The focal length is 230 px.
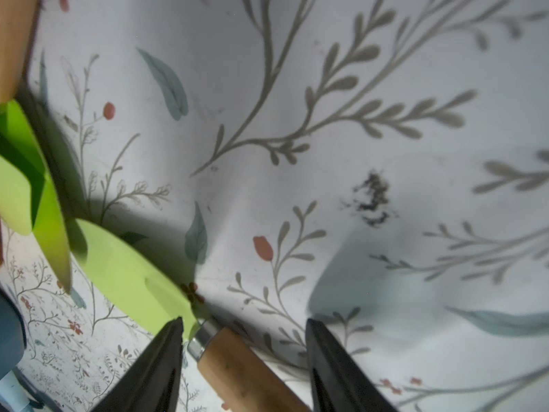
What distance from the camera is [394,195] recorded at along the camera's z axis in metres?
0.074

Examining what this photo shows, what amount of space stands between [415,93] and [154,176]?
0.313ft

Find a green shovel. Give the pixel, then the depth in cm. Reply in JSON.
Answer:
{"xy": [133, 271], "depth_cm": 11.3}

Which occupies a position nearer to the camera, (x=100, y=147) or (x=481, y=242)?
(x=481, y=242)

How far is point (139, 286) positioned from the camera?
116 millimetres

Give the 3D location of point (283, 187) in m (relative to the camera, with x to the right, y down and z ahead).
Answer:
(0.003, -0.006, 0.082)

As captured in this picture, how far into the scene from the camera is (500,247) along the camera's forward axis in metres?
0.072

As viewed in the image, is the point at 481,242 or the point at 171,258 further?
the point at 171,258

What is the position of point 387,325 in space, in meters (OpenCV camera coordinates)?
(0.041, 0.042, 0.093)

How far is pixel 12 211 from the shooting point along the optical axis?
11.8 cm

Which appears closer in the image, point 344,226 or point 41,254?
point 344,226

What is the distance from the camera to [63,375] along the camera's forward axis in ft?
0.844

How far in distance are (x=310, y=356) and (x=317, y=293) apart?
2.5 centimetres

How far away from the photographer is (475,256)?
7.5cm

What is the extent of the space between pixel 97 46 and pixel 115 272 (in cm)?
10.2

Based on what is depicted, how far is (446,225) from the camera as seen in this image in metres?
0.073

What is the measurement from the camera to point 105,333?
0.175 meters

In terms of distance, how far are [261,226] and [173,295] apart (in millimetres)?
61

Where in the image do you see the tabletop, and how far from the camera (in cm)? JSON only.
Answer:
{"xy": [355, 106], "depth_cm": 6.7}
